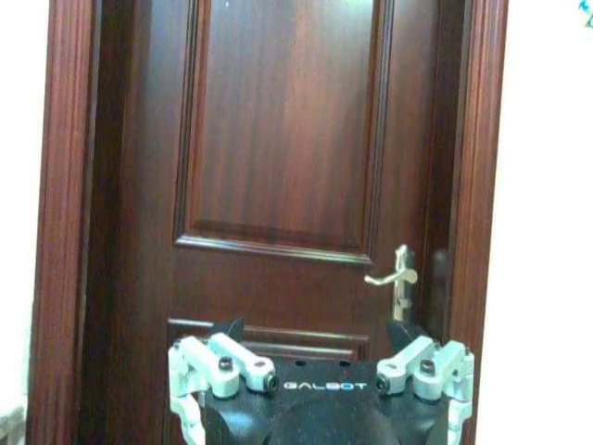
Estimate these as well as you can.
Prompt: Tell me the distance from the viewpoint to the spot at pixel <113, 356>. Give it in centimetres.
Response: 63.9 cm

Prompt: Could you tell me how far apart the spot at pixel <182, 128> and the spot at pixel <578, 225> really are (centimetres)?
Response: 85.2 cm

Prompt: Say which is more distant from the camera: the spot at pixel <29, 367> or the spot at pixel <561, 258>.
Response: the spot at pixel <561, 258>

Prompt: Does the camera see the spot at pixel <182, 128> from a shorter distance than the spot at pixel <94, 273>?
Response: no

Prompt: Distance between the spot at pixel <561, 258> and the spot at pixel <29, 367> please
Give it in centimetres.
Response: 103.7 cm

